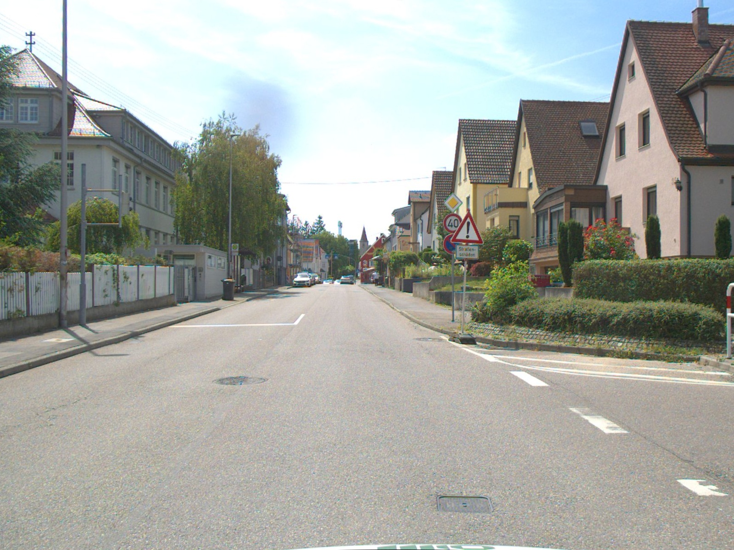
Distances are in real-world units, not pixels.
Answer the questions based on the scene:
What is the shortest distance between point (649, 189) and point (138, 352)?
20.7 metres

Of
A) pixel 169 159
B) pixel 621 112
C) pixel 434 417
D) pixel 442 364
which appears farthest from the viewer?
pixel 169 159

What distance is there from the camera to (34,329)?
1809cm

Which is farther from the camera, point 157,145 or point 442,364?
point 157,145

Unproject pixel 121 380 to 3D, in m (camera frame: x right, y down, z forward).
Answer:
(-3.52, 1.44, 10.78)

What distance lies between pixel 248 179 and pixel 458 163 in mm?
20615

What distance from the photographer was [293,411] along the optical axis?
8.05m

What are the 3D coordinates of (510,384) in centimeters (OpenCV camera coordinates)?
(197, 143, 1006)

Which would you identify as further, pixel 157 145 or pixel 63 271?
pixel 157 145

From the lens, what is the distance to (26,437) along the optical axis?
7.07 meters

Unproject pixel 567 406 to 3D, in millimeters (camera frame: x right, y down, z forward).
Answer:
(2307, 1448, 8462)

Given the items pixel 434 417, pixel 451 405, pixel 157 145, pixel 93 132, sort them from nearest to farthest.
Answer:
pixel 434 417 → pixel 451 405 → pixel 93 132 → pixel 157 145

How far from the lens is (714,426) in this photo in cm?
722

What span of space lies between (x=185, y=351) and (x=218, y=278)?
3017 centimetres

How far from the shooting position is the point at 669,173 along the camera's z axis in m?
25.9

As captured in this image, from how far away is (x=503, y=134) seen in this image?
60.8 metres

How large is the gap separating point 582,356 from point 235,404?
25.0 feet

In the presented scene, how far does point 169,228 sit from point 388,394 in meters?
50.0

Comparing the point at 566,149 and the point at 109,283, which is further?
the point at 566,149

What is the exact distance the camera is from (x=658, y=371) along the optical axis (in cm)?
1125

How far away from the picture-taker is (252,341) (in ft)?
54.6

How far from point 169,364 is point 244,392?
12.0ft

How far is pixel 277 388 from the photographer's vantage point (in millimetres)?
9590
